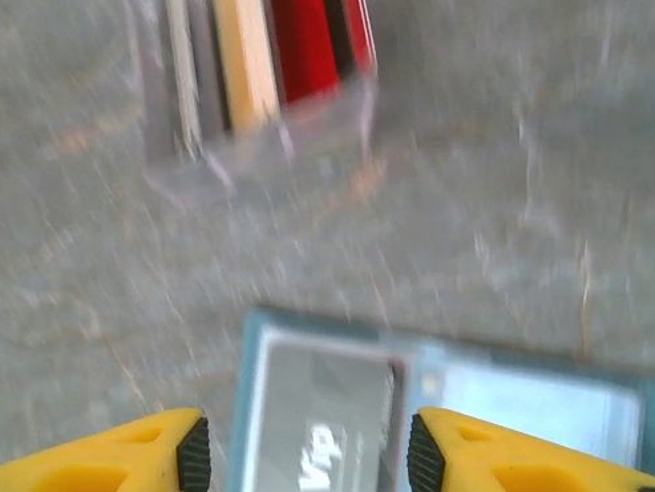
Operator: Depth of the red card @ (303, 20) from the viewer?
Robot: 6.6 inches
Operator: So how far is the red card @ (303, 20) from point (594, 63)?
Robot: 4.1 inches
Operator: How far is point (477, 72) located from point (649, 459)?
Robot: 5.6 inches
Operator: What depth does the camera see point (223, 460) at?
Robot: 8.9 inches
